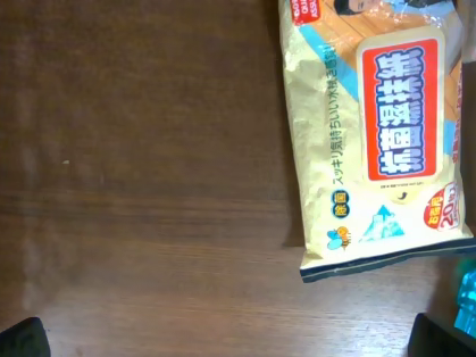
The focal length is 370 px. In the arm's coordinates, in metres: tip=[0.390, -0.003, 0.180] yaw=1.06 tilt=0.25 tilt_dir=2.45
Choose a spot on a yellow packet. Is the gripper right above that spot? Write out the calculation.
Yellow packet: at (370, 49)
Spot straight below the gripper: (217, 197)
Offset right in the picture ≈ 0.094 m
Offset up in the picture ≈ 0.102 m
Picture right, in the arm's axes = (cos(yaw), sin(yaw)) = (cos(1.06), sin(1.06)) = (0.489, 0.872)
Picture up, in the arm's axes = (-sin(yaw), cos(yaw)) = (-0.872, 0.489)
Move = offset right · picture right + offset up · picture up = 0.094 · (0.489, 0.872) + 0.102 · (-0.872, 0.489) = (-0.043, 0.132) m
Target = tip + move = (0.390, -0.003) + (-0.043, 0.132) = (0.347, 0.129) m
Length of the move = √((-0.043)² + 0.132²) = 0.139 m
Lined up (within 0.02 m)? 0.139 ≥ 0.02, so no
